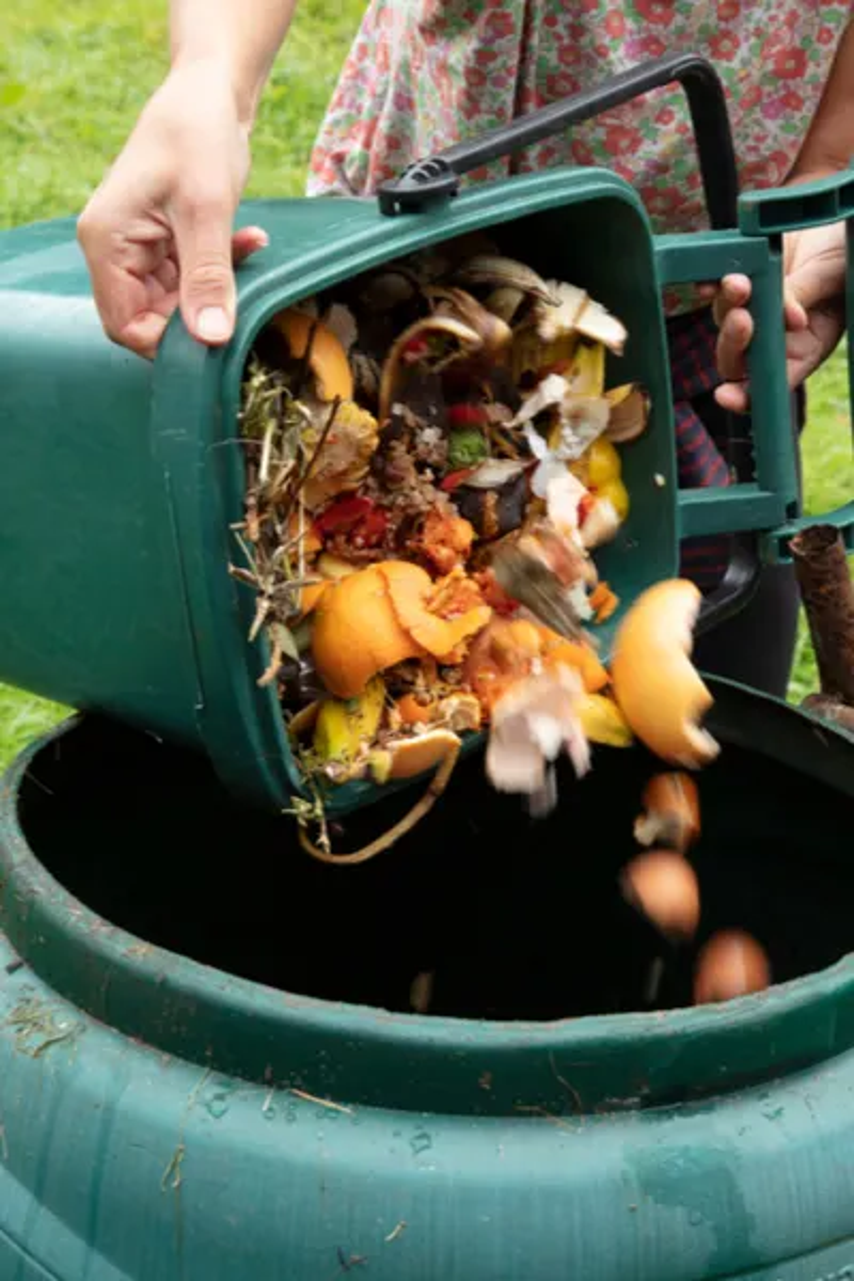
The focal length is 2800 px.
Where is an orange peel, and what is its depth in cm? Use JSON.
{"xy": [662, 675], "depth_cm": 123.2}
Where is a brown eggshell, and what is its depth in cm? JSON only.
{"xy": [665, 891], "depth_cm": 139.0}
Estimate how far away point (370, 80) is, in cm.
154.5
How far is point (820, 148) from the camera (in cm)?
147.5
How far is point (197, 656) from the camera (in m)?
1.11
